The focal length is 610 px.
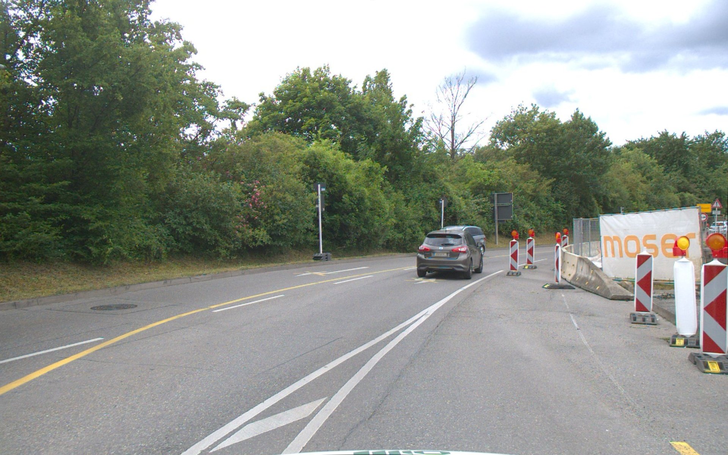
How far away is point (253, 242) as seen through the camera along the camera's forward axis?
22385mm

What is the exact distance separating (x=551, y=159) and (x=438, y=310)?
45.3m

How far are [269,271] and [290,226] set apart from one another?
325 cm

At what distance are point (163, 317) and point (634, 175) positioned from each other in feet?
234

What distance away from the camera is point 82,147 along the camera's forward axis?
15.3m

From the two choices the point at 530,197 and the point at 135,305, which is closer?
the point at 135,305

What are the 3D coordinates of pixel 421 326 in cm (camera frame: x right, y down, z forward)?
(86, 162, 1012)

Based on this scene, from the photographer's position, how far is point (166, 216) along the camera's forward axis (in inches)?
788

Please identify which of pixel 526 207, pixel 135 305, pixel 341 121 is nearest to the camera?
pixel 135 305

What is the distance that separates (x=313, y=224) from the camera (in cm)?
2568

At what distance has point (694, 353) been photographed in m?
7.77

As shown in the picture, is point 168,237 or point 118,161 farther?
point 168,237

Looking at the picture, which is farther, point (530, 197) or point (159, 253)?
point (530, 197)

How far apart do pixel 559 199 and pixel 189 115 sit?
3757 cm

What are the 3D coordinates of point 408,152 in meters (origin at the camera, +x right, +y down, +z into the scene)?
(2.32, -4.07, 36.85)

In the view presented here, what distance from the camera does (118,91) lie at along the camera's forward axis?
15.3 m

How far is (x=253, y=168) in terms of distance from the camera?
963 inches

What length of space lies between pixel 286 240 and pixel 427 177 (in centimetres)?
1698

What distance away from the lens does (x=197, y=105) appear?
25.3 metres

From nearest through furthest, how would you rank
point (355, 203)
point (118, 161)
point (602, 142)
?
point (118, 161) < point (355, 203) < point (602, 142)

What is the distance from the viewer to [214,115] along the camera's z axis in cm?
2434

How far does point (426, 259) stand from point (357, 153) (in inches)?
900

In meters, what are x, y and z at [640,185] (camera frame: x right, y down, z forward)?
(28.07, -3.79, 63.51)
